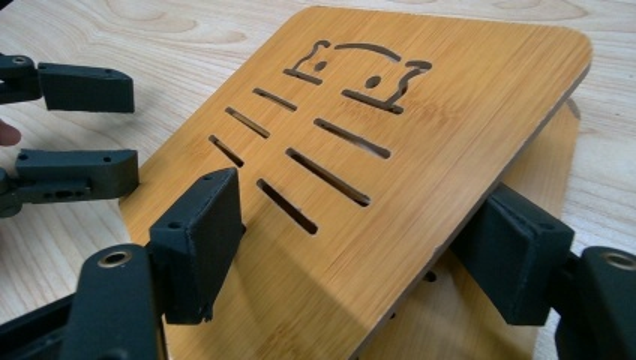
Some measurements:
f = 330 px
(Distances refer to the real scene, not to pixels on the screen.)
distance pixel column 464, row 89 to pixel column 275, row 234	7 centimetres
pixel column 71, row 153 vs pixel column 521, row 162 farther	Pixel column 71, row 153
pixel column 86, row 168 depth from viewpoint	13 centimetres
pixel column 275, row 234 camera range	9 centimetres
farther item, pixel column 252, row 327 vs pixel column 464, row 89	Pixel column 464, row 89
